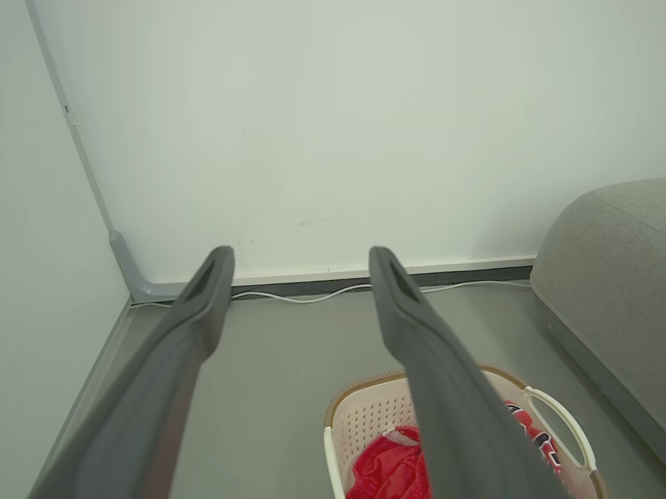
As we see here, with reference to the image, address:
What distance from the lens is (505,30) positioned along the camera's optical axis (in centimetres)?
54.5

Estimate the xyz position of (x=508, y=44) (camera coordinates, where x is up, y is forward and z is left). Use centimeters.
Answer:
(33.0, 55.9, -28.1)

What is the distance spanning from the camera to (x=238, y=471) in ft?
1.515

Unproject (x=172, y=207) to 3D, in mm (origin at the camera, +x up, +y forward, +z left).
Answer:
(79, 609, 304)

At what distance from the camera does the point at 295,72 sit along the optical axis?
53.0 cm

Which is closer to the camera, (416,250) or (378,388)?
(378,388)

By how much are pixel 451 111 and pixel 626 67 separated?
31.2 centimetres

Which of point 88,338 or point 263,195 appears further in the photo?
point 263,195

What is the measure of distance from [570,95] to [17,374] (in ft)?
3.081

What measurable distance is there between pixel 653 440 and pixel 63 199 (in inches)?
35.03

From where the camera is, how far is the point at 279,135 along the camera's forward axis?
0.579 metres

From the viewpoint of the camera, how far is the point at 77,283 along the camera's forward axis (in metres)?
0.479

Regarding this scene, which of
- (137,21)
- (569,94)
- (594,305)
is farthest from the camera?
(569,94)

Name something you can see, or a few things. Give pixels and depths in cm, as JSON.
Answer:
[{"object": "basket", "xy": [363, 422], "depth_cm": 47.0}]

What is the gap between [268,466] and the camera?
47.0 centimetres

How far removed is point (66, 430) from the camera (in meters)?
0.427

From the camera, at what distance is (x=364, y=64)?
1.779ft

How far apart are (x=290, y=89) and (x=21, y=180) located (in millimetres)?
407
